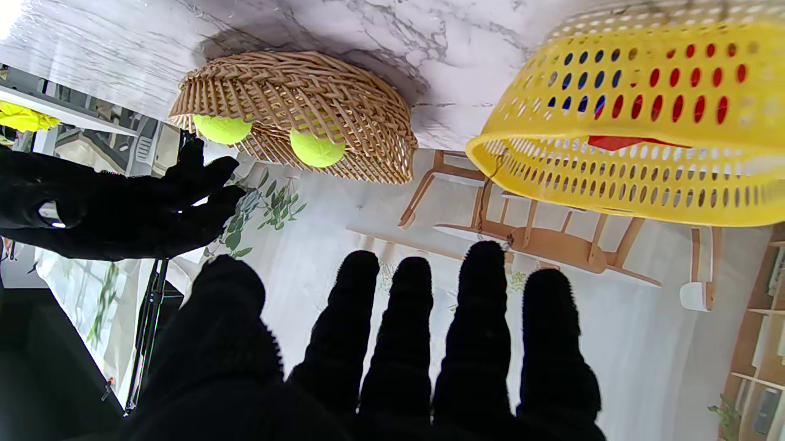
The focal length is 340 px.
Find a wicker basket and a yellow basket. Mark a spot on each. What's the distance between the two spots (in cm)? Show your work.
Wicker basket: at (298, 90), depth ~ 26.2 cm
Yellow basket: at (633, 130), depth ~ 13.2 cm
Gap in the image plane ~ 18.2 cm
Depth gap = 26.2 - 13.2 = 13.0 cm
Distance = sqrt(gap in the image plane**2 + depth gap**2) = sqrt(18.2**2 + 13.0**2) = 22.4 cm
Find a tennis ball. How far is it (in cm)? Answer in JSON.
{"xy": [224, 130], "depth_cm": 38.9}
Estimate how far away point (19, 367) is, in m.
3.48
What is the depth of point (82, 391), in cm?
309.0
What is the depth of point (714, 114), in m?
0.12
